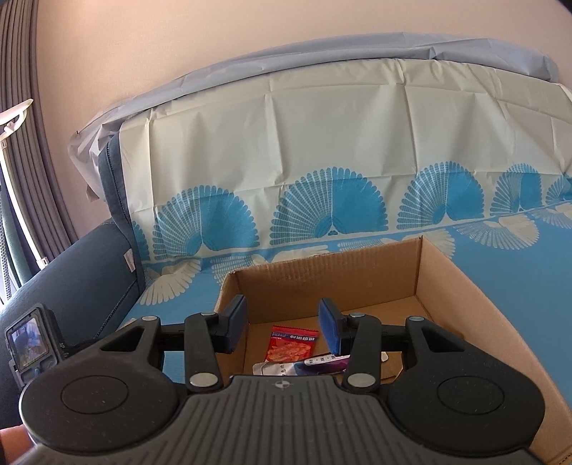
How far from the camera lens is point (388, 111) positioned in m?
0.529

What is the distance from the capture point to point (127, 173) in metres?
0.581

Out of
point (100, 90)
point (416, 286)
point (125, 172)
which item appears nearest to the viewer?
point (416, 286)

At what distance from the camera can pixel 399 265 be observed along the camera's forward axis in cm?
35.2

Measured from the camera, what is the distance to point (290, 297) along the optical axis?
37.2 centimetres

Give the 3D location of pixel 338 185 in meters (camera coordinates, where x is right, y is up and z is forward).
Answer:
(0.122, 0.118, 0.572)

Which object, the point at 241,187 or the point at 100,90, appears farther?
the point at 100,90

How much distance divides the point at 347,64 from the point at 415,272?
48.7 centimetres

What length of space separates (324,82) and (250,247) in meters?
0.415

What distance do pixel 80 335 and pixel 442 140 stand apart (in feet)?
2.881

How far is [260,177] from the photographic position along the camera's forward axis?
57.5 cm

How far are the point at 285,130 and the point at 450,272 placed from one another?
1.438 feet

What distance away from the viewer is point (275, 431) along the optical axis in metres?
0.042

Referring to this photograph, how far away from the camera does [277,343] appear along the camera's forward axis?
13.16 inches

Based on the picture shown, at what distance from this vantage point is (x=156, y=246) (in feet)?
1.971

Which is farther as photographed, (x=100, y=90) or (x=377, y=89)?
(x=100, y=90)

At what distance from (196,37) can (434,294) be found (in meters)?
0.860

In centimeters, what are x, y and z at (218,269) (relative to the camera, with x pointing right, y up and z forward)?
(-14.6, -6.9, 59.2)

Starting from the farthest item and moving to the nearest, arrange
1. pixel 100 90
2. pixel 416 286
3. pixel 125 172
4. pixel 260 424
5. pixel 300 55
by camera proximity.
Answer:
pixel 100 90, pixel 125 172, pixel 300 55, pixel 416 286, pixel 260 424

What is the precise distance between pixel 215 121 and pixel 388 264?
47.0 centimetres

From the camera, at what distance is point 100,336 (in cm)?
41.3

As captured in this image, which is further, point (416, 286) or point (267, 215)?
point (267, 215)

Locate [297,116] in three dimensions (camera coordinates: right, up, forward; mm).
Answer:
(32, 268, 543)
